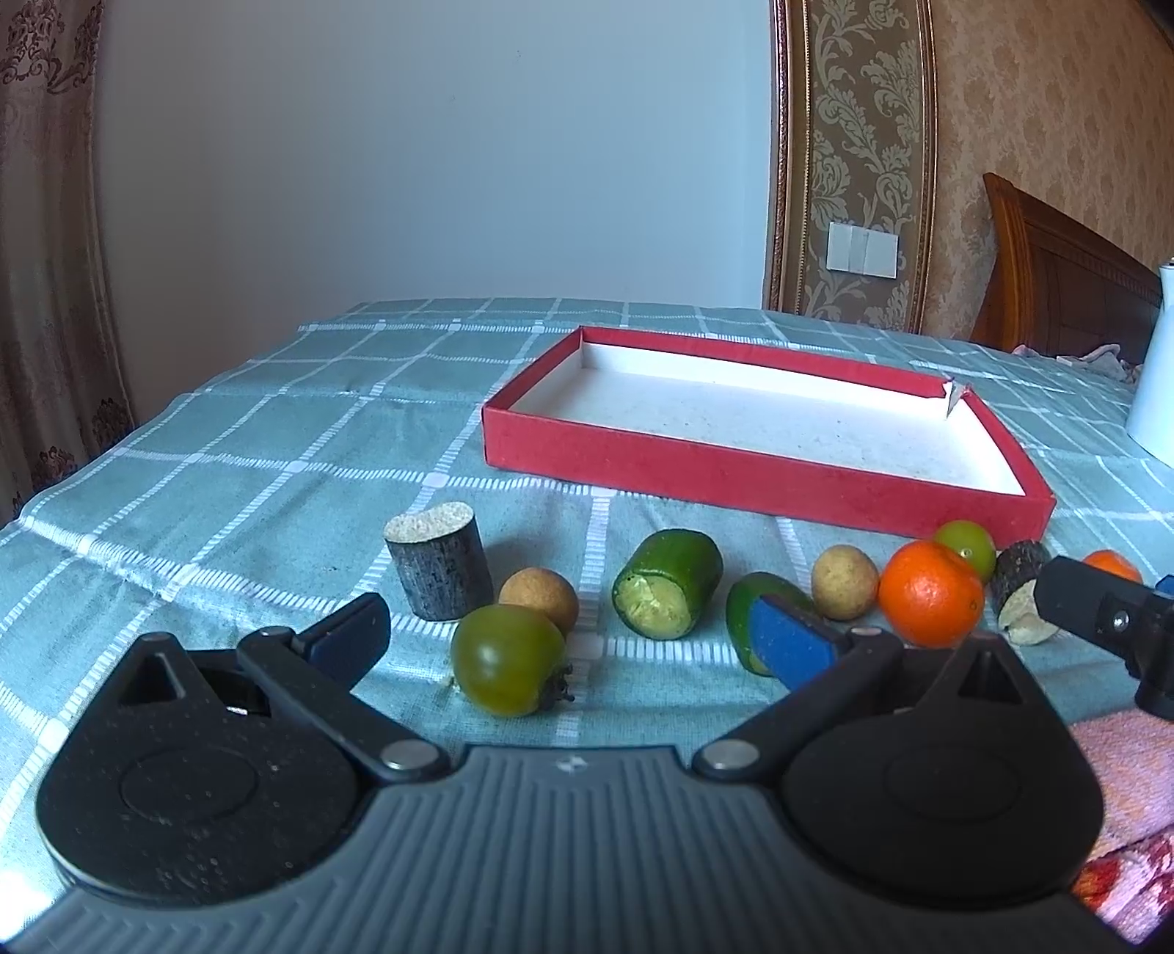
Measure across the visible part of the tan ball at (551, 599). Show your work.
Physical size ~ 2.7 cm
Edges: (508, 577), (578, 614)
Size in the image = sqrt((578 - 508)**2 + (614 - 577)**2) = 79 px
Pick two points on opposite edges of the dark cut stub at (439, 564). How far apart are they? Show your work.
Physical size ~ 3.3 cm
Edges: (398, 575), (484, 553)
Size in the image = sqrt((484 - 398)**2 + (575 - 553)**2) = 89 px
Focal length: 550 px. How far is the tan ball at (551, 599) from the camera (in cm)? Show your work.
Distance = focal length * physical size / size in the image = 550 * 2.7 / 79 = 18.8 cm
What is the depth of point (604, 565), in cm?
22.6
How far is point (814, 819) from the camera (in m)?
0.044
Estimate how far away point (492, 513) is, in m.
0.260
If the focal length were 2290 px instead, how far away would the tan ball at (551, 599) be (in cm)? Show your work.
Distance = focal length * physical size / size in the image = 2290 * 2.7 / 79 = 78.3 cm
